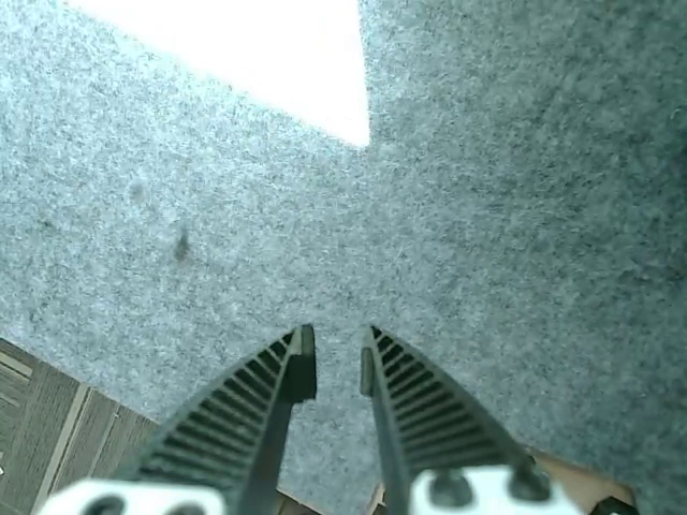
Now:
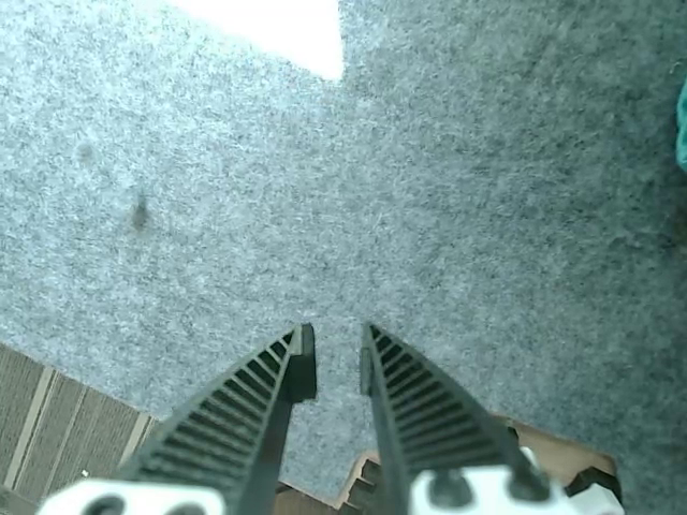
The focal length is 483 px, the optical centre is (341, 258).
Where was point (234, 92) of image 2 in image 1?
[270, 137]
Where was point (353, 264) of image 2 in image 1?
[375, 294]
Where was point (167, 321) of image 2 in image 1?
[202, 346]
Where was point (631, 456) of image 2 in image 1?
[649, 486]
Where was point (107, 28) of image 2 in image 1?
[161, 82]
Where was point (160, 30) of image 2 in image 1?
[206, 84]
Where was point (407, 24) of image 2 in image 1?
[426, 77]
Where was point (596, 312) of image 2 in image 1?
[608, 342]
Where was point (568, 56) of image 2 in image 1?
[574, 104]
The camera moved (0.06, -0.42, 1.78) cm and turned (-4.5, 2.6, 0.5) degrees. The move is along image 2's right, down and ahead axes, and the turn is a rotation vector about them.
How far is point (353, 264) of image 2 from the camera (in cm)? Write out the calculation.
Same point in image 1: (375, 294)
Lens distortion: small
Corrected for the turn = (375, 294) rotated by (4.5, -2.6, -0.5) degrees = (353, 256)
Parallax in y = 256 - 264 = -8 px, too small to triangulate
Depth ~ 23.1 cm
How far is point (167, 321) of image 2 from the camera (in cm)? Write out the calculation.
Same point in image 1: (202, 346)
Lens distortion: small
Corrected for the turn = (202, 346) rotated by (4.5, -2.6, -0.5) degrees = (180, 310)
Parallax in x = 180 - 167 = 13 px
Pixels from centre = 180 - 341 = -161 px
Depth = (focal length * move right - pixels from centre * move ahead) / parallax = (483 * 0.06 - (-161) * 1.78) / 13 = (28.98 - (-286.58)) / 13 = 315.56 / 13 = 24.3 cm
